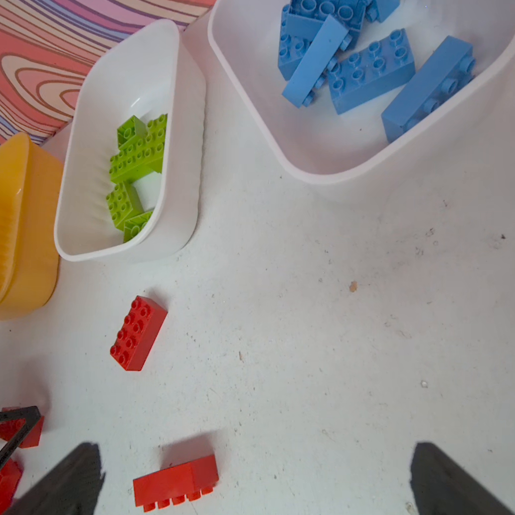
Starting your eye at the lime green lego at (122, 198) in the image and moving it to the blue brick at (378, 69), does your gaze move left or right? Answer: Right.
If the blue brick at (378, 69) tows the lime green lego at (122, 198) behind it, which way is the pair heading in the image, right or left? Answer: Right.
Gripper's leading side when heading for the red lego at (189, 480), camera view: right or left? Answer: Left.
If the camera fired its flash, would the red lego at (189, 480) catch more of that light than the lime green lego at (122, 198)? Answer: Yes.
